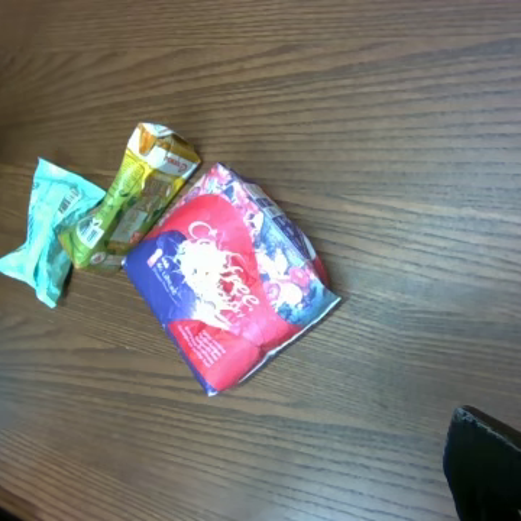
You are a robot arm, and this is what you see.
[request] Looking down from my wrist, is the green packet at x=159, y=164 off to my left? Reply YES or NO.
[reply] YES
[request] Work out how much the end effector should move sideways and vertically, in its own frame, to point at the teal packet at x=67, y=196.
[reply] left by 14.4 cm, then down by 6.0 cm
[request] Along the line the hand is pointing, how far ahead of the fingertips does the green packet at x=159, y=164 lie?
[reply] 30.4 cm
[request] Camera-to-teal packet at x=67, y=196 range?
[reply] 44.6 cm
